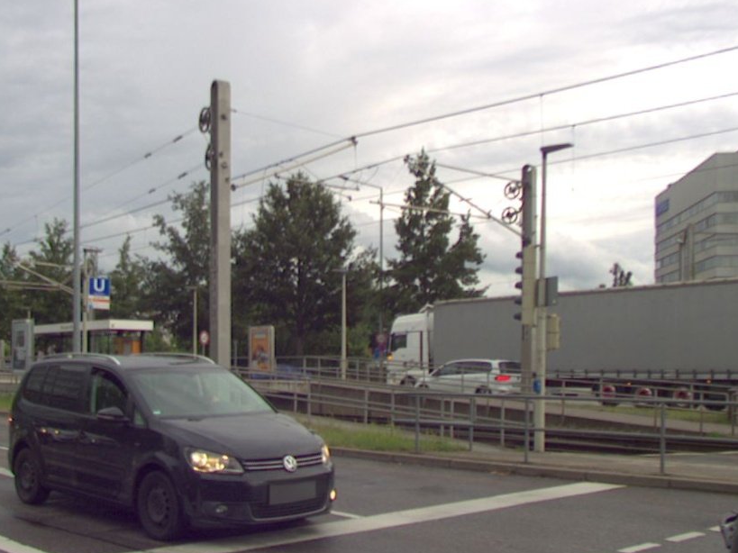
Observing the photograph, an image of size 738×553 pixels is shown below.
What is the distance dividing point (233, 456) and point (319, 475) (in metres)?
0.84

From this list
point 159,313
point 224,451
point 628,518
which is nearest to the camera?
point 224,451

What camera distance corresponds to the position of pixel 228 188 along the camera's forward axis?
19590 millimetres

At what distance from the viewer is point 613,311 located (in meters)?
32.0

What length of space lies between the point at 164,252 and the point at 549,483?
2245 inches

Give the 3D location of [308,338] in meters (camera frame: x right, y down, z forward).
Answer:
(-3.80, 3.74, 56.28)

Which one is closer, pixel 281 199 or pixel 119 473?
pixel 119 473

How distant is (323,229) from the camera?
54.6 meters

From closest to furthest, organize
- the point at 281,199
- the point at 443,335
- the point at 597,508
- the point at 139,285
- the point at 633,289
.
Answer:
the point at 597,508 → the point at 633,289 → the point at 443,335 → the point at 281,199 → the point at 139,285

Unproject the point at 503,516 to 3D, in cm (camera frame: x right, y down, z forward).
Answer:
(134, 236, 918)

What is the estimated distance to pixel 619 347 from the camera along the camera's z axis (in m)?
31.8

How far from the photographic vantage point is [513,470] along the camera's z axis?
1220 cm

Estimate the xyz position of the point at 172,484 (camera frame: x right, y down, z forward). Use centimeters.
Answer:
(-168, 173, 748)

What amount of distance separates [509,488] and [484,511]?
1583 mm

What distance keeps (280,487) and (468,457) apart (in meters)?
6.98

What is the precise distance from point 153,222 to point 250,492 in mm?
59602

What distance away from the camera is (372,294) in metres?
50.9

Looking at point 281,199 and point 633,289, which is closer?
point 633,289

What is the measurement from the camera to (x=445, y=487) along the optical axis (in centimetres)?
1123

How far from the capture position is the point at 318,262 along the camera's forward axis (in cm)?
5280

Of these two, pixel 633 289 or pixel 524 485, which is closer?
pixel 524 485

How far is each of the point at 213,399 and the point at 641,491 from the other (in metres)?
5.25

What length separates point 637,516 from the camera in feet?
29.9
